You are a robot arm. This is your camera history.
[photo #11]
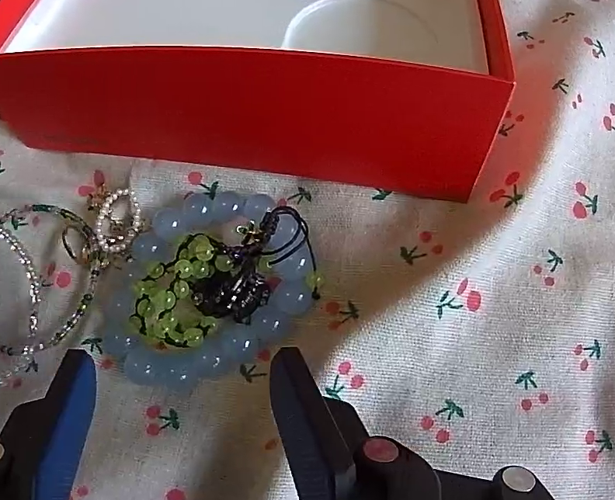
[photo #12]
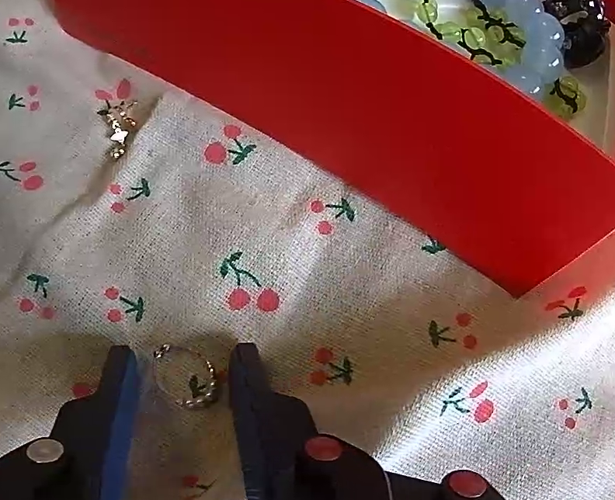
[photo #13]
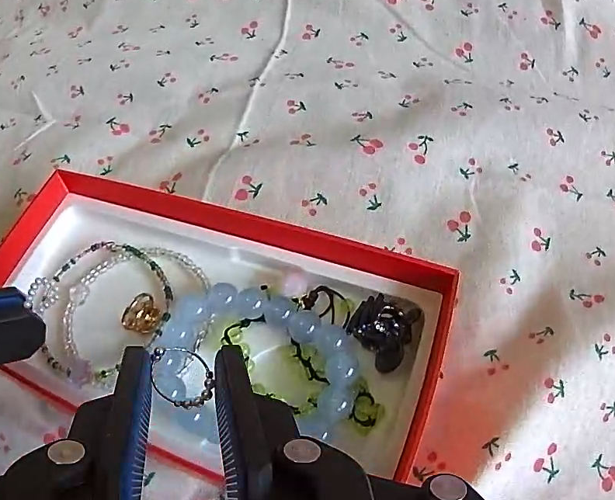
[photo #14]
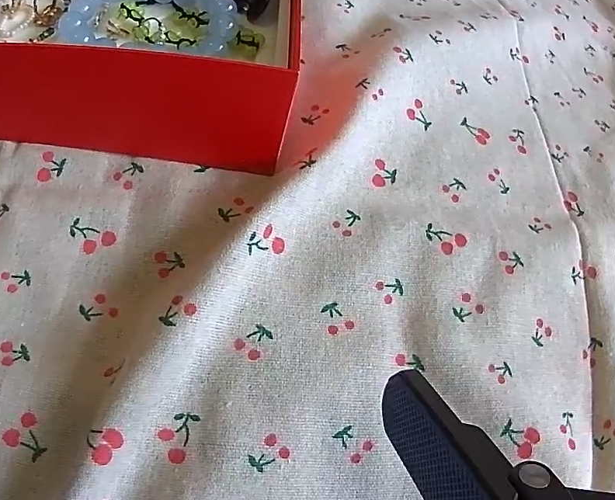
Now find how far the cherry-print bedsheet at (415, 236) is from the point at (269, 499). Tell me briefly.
Roughly 11.5 cm.
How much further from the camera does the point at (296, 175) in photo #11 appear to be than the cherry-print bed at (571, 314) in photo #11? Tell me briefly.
By about 2.7 cm.
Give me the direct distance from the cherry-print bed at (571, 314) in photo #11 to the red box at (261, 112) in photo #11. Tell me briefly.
My estimate is 11.8 cm.
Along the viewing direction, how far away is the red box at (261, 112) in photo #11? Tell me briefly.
Roughly 13.6 cm from the viewpoint.
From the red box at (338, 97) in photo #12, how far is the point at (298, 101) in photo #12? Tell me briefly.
I'd say 1.3 cm.
